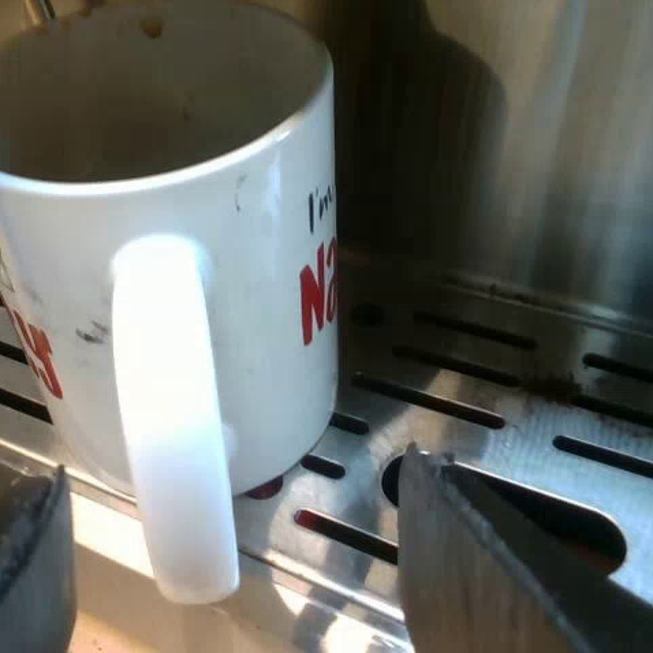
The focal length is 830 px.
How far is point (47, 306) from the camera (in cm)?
17.4
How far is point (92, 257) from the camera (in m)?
0.16
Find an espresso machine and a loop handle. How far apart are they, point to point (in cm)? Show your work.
Espresso machine: pixel (545, 134), depth ≈ 22.1 cm
Loop handle: pixel (176, 421), depth ≈ 13.9 cm
Offset in the image plane ≈ 11.4 cm
Depth offset = 22.1 − 13.9 = 8.2 cm
Distance = √(offset in the image plane² + depth offset²) = √(11.4² + 8.2²) = 14.0 cm
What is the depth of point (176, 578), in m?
0.15
